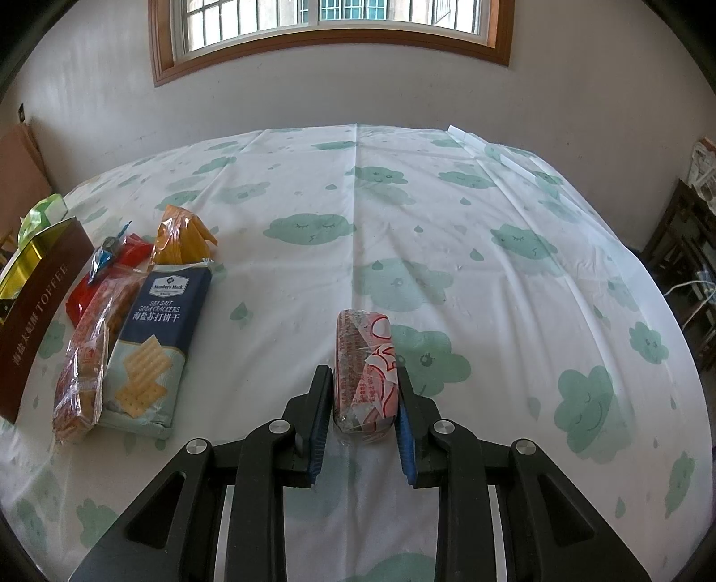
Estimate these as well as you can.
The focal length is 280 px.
Query: How far off is the red-printed wrapped snack at (364, 372) from pixel (467, 251)? I need it in millimetres.
Result: 140
Query: Which of the red-printed wrapped snack at (364, 372) and pixel (126, 230) is the camera farther from?
Result: pixel (126, 230)
Query: Distance from camera to pixel (467, 251): does it exceed 300 millimetres?
Result: no
Query: Estimate the camera's range to pixel (566, 466). I need it in millimetres.
Result: 94
